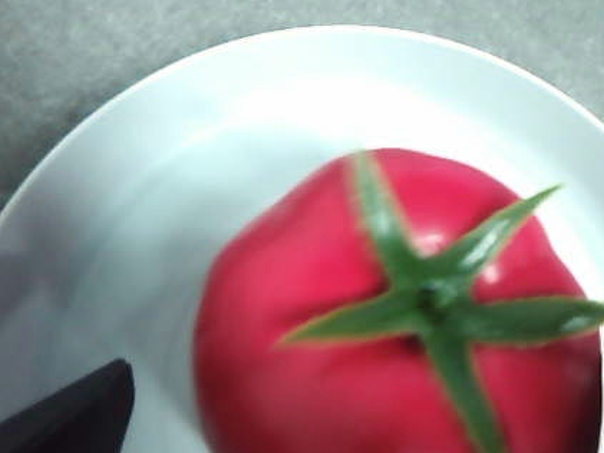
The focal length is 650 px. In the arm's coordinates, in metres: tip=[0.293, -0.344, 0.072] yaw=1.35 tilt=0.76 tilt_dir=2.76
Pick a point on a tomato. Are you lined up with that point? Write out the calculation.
Tomato: at (396, 361)
Where the gripper would land, going straight down: (381, 373)
Gap right in the image ≈ -0.002 m
Gap up in the image ≈ -0.003 m
Image right, in the arm's axes = (cos(yaw), sin(yaw)) = (cos(1.35), sin(1.35)) = (0.219, 0.976)
Image up, in the arm's axes = (-sin(yaw), cos(yaw)) = (-0.976, 0.219)
Move = gap right · image right + gap up · image up = -0.002 · (0.219, 0.976) + (-0.003) · (-0.976, 0.219) = (0.002, -0.003) m
New position = tip + move = (0.293, -0.344) + (0.002, -0.003) = (0.295, -0.347) m
Length of the move = √(0.002² + (-0.003)²) = 0.004 m
Lined up (within 0.02 m)? 0.004 < 0.02, so yes
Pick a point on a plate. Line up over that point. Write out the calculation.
Plate: at (122, 201)
Where the gripper would land, going straight down: (381, 373)
Gap right in the image ≈ -0.060 m
Gap up in the image ≈ 0.047 m
Image right, in the arm's axes = (cos(yaw), sin(yaw)) = (cos(1.35), sin(1.35)) = (0.219, 0.976)
Image up, in the arm's axes = (-sin(yaw), cos(yaw)) = (-0.976, 0.219)
Move = gap right · image right + gap up · image up = -0.060 · (0.219, 0.976) + 0.047 · (-0.976, 0.219) = (-0.059, -0.048) m
New position = tip + move = (0.293, -0.344) + (-0.059, -0.048) = (0.234, -0.392) m
Length of the move = √((-0.059)² + (-0.048)²) = 0.076 m
Lined up to begin with (within 0.02 m)? 0.076 ≥ 0.02, so no
